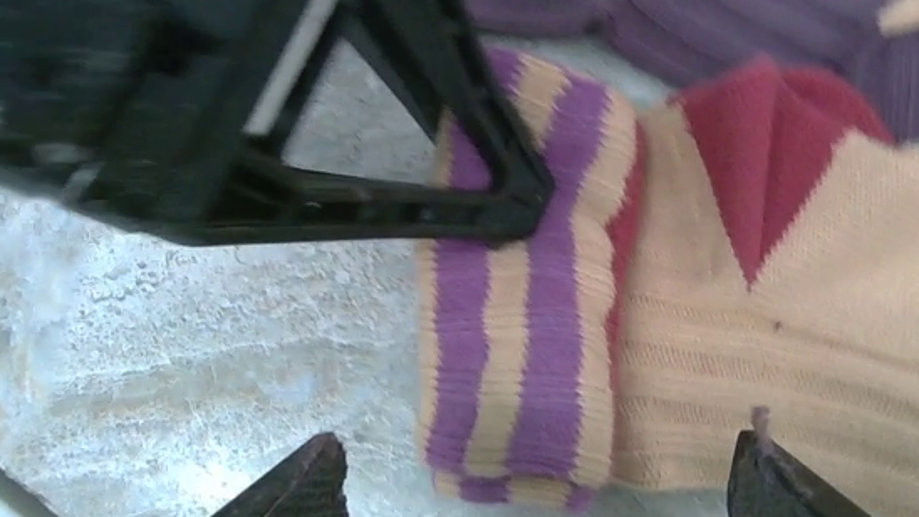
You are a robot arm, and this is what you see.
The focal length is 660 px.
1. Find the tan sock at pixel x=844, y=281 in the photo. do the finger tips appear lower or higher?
Lower.
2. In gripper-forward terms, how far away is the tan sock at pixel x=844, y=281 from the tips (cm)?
5.6 cm.
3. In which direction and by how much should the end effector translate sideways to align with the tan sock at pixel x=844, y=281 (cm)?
Right: 6.8 cm.
